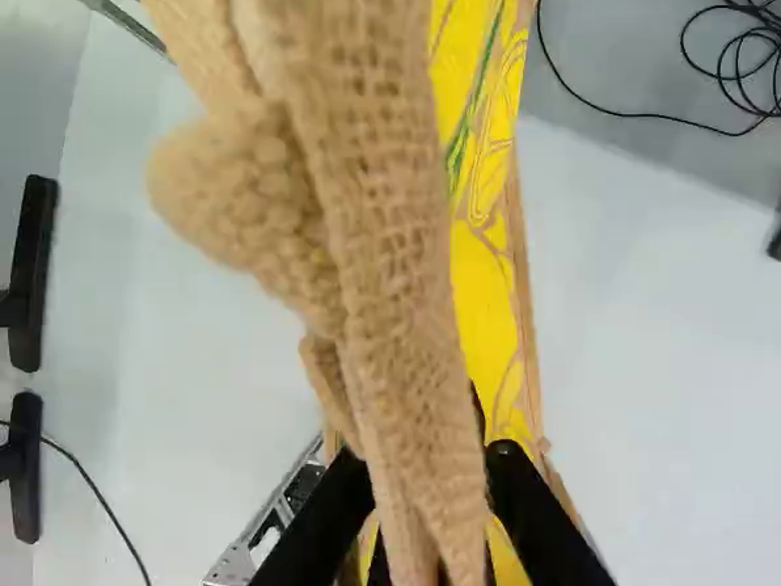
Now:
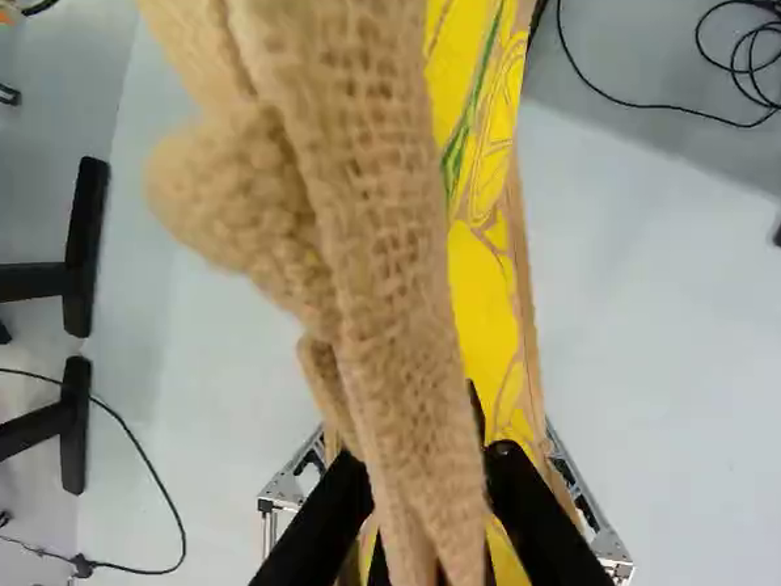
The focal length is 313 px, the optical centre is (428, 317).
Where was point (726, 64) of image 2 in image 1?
[713, 71]
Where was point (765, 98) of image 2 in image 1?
[754, 106]
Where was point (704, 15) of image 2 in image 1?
[688, 20]
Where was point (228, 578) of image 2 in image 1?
out of view
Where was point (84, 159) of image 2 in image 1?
[30, 177]
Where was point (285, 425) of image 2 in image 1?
[257, 462]
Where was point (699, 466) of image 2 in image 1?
[700, 487]
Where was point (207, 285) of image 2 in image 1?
[167, 311]
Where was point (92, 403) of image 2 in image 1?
[43, 443]
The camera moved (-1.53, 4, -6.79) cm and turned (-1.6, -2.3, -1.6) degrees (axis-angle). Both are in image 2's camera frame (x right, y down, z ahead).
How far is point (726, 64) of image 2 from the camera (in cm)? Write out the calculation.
Match in image 1: (713, 71)
Lens distortion: too large to triangulate
Depth by eye ≈ 75.9 cm
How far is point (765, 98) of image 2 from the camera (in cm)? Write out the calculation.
Match in image 1: (754, 106)
Lens distortion: too large to triangulate
Depth by eye ≈ 76.6 cm
